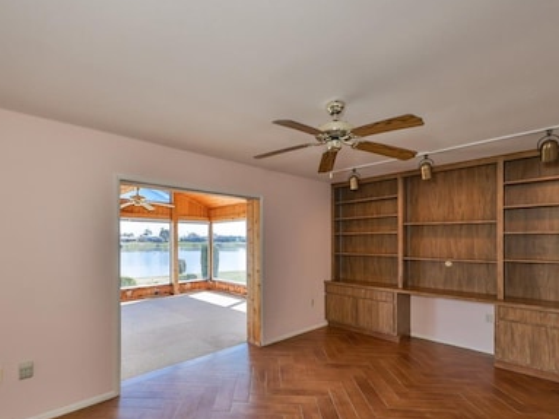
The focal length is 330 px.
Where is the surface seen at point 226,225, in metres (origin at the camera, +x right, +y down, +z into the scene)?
(-1.68, 0.53, 9.81)

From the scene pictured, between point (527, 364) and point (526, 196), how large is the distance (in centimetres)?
190

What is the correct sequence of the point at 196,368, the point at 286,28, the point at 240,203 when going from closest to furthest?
1. the point at 286,28
2. the point at 196,368
3. the point at 240,203

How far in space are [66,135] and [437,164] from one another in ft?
14.4

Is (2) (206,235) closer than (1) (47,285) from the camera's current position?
No

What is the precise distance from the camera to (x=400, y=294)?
16.2ft

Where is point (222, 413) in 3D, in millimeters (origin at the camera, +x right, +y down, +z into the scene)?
(-501, 1743, 2633)

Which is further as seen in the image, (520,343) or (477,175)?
(477,175)

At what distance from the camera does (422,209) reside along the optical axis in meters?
5.18

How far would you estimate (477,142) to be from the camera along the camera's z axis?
12.3 ft

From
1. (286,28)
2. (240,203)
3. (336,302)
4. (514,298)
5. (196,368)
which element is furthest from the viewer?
(240,203)

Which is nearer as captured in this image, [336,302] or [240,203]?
[336,302]

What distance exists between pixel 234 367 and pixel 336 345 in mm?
1579

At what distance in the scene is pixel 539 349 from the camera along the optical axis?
3769 millimetres

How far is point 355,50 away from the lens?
1837mm

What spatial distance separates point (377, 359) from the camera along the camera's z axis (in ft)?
13.4

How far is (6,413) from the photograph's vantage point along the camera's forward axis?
2.16 metres

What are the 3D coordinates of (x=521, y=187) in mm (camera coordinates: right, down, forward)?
(2801, -218, 4448)

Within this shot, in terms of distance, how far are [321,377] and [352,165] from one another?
270 centimetres

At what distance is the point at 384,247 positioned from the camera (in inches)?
218

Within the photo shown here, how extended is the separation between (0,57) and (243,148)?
219 centimetres

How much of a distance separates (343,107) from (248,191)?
7.00ft

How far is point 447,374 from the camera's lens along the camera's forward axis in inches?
148
